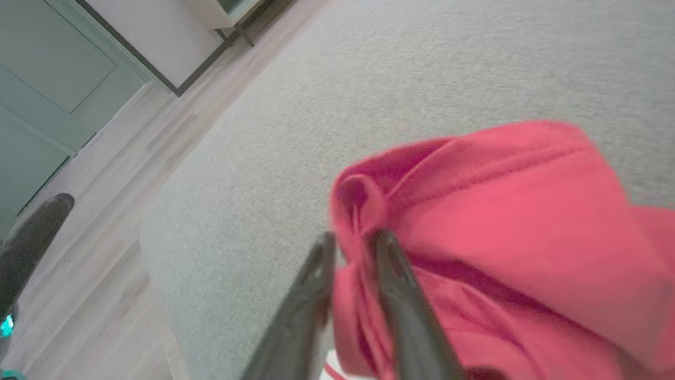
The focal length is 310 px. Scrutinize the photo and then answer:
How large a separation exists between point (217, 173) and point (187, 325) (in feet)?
0.613

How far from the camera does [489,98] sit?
20.4cm

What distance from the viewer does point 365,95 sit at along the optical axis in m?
0.292

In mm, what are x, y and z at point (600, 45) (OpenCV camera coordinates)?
(163, -90, 182)

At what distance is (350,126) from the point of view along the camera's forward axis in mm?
274

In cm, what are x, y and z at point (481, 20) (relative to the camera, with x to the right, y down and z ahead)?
(12.6, -14.8, 27.0)

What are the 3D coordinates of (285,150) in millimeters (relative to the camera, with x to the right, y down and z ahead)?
(-52, -40, 316)

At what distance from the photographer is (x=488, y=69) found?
0.222 metres

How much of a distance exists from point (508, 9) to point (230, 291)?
33.4cm

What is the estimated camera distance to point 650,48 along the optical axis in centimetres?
16.3

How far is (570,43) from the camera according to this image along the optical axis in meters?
0.197

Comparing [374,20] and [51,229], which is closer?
[51,229]

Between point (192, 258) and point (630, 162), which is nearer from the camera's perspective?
point (630, 162)

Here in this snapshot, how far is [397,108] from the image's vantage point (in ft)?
0.827

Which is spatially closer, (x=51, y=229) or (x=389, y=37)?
(x=51, y=229)

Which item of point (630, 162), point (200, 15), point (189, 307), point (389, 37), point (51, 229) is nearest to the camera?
point (630, 162)

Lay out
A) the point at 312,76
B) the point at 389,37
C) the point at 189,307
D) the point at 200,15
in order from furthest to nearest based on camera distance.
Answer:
the point at 200,15 → the point at 312,76 → the point at 389,37 → the point at 189,307

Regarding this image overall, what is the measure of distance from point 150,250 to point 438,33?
16.09 inches

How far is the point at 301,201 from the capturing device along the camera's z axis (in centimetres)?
25.4

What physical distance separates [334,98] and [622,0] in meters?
0.235

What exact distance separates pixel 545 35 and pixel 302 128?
0.218m

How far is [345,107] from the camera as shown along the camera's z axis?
0.299 m

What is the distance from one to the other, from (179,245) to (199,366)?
0.499ft
